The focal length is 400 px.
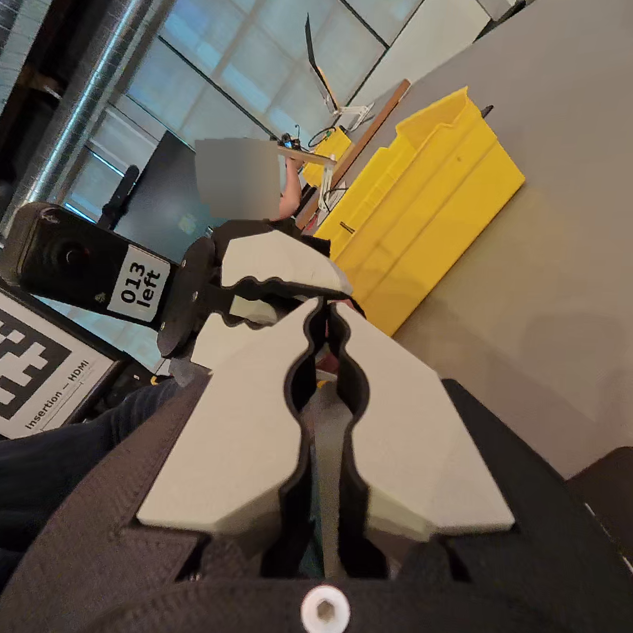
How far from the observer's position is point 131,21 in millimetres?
3794

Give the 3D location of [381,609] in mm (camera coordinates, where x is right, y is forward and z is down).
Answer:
(8, 47, 37)

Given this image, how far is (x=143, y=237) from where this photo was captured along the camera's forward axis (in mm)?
3693

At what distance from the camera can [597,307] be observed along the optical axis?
0.727ft

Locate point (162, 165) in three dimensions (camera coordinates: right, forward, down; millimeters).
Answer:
(-1313, 3519, -1275)

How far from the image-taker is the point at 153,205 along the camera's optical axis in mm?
3611

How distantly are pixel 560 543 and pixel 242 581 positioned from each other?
48 mm

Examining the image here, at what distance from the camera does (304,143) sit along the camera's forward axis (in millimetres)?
4889

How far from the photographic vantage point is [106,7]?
4.01 meters

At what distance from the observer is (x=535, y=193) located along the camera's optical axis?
0.35m

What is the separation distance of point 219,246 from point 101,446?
0.34m

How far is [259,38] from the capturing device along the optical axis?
4504 mm

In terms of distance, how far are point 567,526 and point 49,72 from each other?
5.36 meters

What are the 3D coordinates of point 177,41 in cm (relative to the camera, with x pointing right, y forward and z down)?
(-147.4, 447.6, -291.1)

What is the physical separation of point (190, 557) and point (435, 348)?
298 millimetres

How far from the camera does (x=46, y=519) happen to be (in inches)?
14.56
